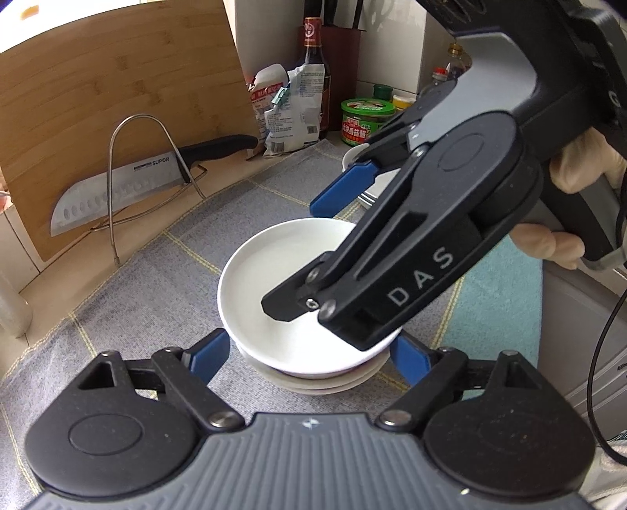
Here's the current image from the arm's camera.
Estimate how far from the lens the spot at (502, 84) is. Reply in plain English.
Maybe 6.9 cm.
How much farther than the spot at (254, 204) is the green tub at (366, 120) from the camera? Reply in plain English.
Something like 9.5 cm.
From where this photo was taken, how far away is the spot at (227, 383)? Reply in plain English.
Around 20.7 cm.
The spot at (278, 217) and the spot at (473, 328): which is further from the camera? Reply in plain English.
Looks like the spot at (278, 217).
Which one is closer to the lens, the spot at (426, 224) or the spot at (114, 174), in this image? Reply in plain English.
The spot at (426, 224) is nearer.
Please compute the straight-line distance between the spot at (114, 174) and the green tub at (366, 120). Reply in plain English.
They're about 40.9 cm apart.
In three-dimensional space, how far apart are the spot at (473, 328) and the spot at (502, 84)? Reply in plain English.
Approximately 23.5 cm.
